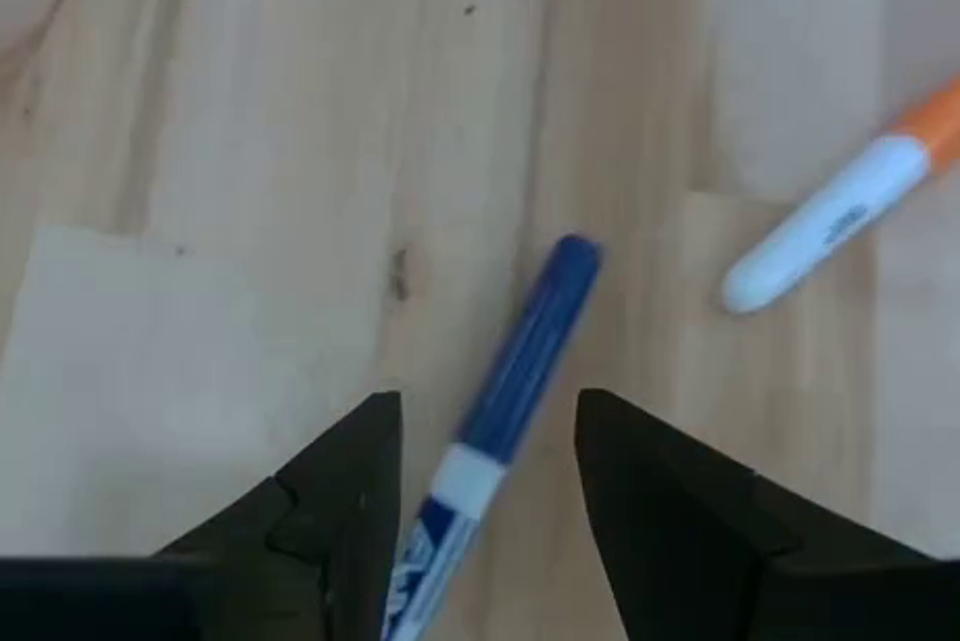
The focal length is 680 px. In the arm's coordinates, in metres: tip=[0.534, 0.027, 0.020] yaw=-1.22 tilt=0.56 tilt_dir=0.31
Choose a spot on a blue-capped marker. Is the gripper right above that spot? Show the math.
Blue-capped marker: pixel (518, 360)
Going straight down, the gripper lands at: (489, 428)
Error right in the image ~ 0.006 m
Error up in the image ~ 0.013 m
Image right, in the arm's axes = (cos(yaw), sin(yaw)) = (cos(-1.22), sin(-1.22)) = (0.344, -0.939)
Image up, in the arm's axes = (-sin(yaw), cos(yaw)) = (0.939, 0.344)
Move = error right * image right + error up * image up = 0.006 * (0.344, -0.939) + 0.013 * (0.939, 0.344) = (0.014, -0.001) m
Goal = tip + move = (0.534, 0.027) + (0.014, -0.001) = (0.548, 0.026) m
Length of the move = sqrt(0.014**2 + (-0.001)**2) = 0.014 m
Lined up (within 0.02 m)? 0.014 < 0.02, so yes
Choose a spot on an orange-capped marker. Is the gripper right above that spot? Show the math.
Orange-capped marker: pixel (867, 180)
Going straight down, the gripper lands at: (489, 428)
Error right in the image ~ 0.077 m
Error up in the image ~ 0.050 m
Image right, in the arm's axes = (cos(yaw), sin(yaw)) = (cos(-1.22), sin(-1.22)) = (0.344, -0.939)
Image up, in the arm's axes = (-sin(yaw), cos(yaw)) = (0.939, 0.344)
Move = error right * image right + error up * image up = 0.077 * (0.344, -0.939) + 0.050 * (0.939, 0.344) = (0.073, -0.055) m
Goal = tip + move = (0.534, 0.027) + (0.073, -0.055) = (0.607, -0.028) m
Length of the move = sqrt(0.073**2 + (-0.055)**2) = 0.091 m
Lined up (within 0.02 m)? 0.091 >= 0.02, so no
